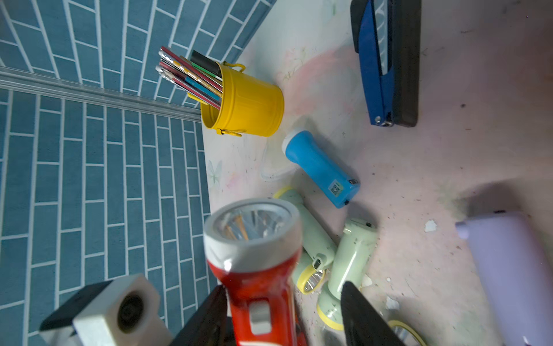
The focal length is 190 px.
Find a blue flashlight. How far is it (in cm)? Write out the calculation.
Position in the image: (320, 171)
Edges: (310, 177), (329, 157)
Size in the image = sqrt((329 - 310)**2 + (177 - 157)**2) = 28 px
Actual size ~ 3.5 cm
Distance from the camera = focal length * actual size / size in the image = 190 * 3.5 / 28 = 23.8 cm
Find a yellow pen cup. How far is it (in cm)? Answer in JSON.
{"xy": [248, 104], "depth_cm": 31.1}
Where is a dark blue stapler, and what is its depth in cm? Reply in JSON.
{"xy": [386, 63], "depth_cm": 19.2}
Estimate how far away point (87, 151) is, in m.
0.518
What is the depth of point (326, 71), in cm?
28.4
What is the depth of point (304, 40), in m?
0.315
